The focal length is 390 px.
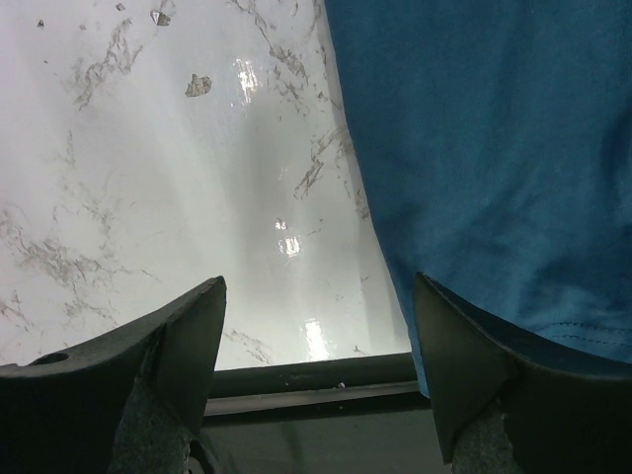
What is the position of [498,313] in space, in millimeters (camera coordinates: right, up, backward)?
(78, -33, -171)

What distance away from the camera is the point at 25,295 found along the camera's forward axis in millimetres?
192

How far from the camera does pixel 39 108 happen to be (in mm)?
152

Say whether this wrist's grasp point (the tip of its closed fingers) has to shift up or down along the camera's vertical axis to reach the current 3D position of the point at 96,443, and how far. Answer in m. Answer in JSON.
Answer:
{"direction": "down", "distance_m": 0.017}

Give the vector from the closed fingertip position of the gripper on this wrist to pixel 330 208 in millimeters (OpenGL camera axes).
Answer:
(5, 31, -16)

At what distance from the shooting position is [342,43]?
13.4 cm

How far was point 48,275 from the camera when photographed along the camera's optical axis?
0.610 feet

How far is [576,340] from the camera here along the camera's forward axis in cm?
17.0

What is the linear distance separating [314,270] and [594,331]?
12.5 centimetres

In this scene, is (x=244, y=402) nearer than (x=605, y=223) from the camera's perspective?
No

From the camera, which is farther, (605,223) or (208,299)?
(605,223)

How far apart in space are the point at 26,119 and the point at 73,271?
0.230ft

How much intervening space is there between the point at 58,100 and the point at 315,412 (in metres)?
0.195

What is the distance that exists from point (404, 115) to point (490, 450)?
0.110 m

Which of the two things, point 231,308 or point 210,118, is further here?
point 231,308

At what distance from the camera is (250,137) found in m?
0.154

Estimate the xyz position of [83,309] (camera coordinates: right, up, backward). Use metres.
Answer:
(-0.120, -0.036, -0.194)

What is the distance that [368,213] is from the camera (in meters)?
0.165

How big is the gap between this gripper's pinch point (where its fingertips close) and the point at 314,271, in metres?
0.029

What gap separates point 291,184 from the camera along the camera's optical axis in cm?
16.1

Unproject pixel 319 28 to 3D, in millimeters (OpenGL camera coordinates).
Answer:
(-1, 74, -136)

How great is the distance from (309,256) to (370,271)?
1.13 inches

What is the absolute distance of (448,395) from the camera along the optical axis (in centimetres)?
10.7

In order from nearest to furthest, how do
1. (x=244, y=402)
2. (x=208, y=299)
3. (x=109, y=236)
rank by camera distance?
1. (x=208, y=299)
2. (x=109, y=236)
3. (x=244, y=402)

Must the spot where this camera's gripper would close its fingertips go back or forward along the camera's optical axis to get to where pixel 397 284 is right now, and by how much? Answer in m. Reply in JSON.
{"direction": "forward", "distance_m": 0.025}

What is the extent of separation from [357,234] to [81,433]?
0.125 metres

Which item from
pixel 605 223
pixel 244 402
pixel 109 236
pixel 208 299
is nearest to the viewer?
pixel 208 299
